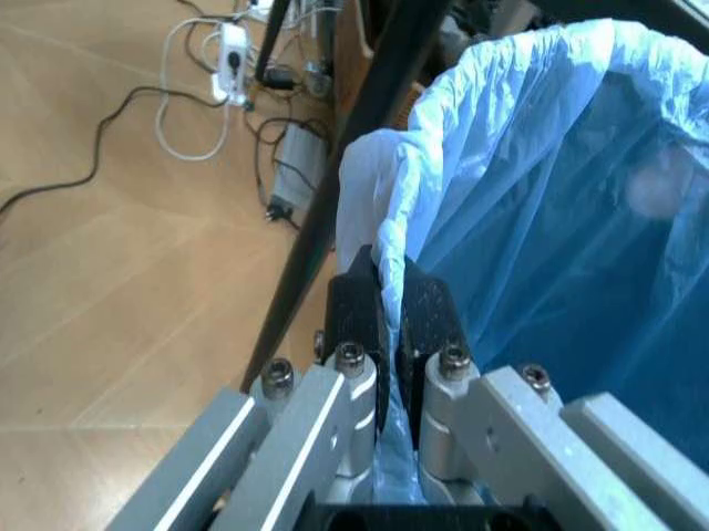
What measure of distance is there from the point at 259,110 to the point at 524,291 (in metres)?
1.12

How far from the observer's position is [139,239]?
0.83m

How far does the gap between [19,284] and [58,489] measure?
0.31m

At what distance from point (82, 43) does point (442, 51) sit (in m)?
1.06

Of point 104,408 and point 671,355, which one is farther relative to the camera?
point 104,408

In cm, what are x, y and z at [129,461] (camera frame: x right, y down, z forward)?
(-40.5, 26.5, 64.4)

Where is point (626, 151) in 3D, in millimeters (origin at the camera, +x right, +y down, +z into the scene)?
(127, -40, 166)

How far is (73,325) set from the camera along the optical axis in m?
0.70

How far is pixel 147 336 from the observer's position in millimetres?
746

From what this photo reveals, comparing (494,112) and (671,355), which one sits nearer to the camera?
(494,112)

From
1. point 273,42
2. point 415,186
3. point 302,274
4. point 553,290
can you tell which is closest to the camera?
point 415,186

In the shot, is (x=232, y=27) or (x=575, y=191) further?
(x=232, y=27)

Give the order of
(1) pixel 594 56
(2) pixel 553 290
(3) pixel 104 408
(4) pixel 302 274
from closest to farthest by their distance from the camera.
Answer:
(1) pixel 594 56
(2) pixel 553 290
(4) pixel 302 274
(3) pixel 104 408

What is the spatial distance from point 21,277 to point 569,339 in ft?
3.01

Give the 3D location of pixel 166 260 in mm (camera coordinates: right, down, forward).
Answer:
(-434, -10, 833)

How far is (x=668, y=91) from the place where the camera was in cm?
14.8

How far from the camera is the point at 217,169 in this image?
100.4 cm

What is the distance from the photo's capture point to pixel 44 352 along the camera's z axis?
26.07 inches

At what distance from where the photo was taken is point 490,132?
0.15m

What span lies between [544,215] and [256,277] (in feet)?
2.63

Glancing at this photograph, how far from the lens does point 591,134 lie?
0.17 meters

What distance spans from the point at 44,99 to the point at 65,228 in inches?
12.04

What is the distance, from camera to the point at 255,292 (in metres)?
0.89
